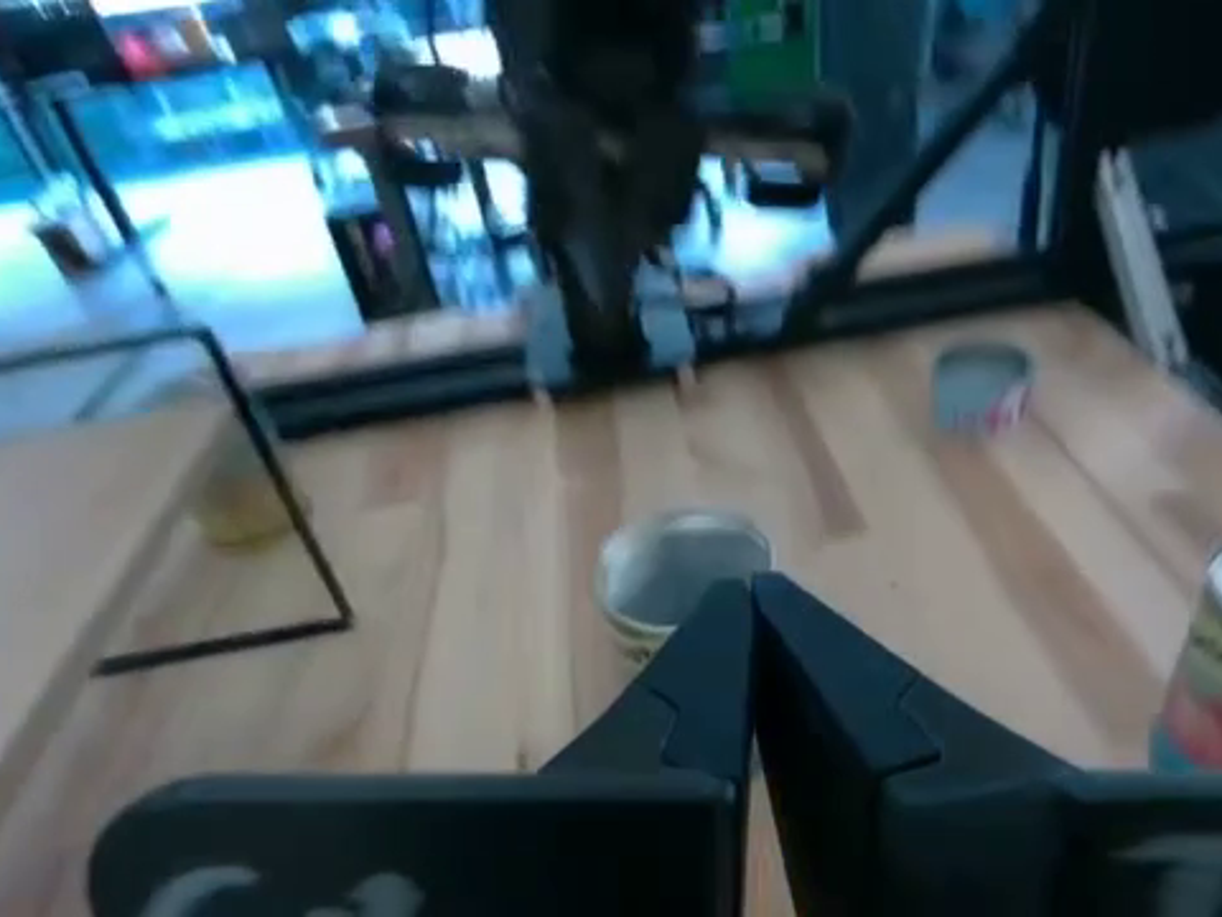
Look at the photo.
> Suppose a robot must pull the small tin at (983, 370), not push it, so it ends up further off-centre in the image. Which side of the small tin at (983, 370) should the gripper hold, left or right?
right
> Nudging the small tin at (983, 370) so it sits nearer the image's vertical centre line means moving it which way, right or left?
left
